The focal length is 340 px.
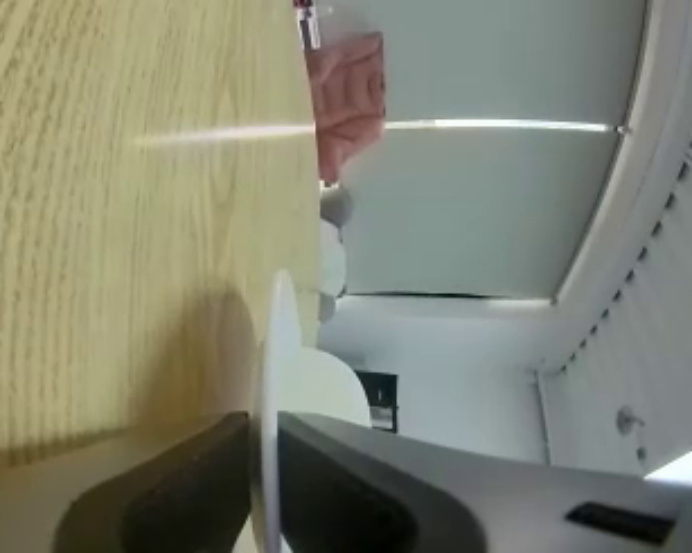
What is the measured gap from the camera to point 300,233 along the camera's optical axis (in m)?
0.32

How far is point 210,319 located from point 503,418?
154.95 inches

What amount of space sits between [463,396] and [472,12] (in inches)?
130.29

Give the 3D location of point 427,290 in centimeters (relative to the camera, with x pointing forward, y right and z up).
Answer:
(315.8, 73.8, -12.5)

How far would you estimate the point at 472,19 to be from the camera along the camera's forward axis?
5.296ft

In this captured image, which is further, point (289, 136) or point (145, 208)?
point (289, 136)

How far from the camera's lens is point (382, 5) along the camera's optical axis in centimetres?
156.1

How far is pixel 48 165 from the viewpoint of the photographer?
0.152 feet

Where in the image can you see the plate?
(278, 371)

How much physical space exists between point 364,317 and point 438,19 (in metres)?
2.47

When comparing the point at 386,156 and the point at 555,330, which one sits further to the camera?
the point at 555,330

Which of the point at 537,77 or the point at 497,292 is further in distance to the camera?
the point at 497,292

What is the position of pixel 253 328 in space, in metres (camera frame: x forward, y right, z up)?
(0.181, -0.050, -0.029)

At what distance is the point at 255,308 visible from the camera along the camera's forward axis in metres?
0.18

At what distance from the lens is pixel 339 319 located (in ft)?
11.00

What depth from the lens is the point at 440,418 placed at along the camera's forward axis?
338.3cm

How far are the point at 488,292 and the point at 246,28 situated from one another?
328.7cm

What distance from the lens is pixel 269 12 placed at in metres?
0.19
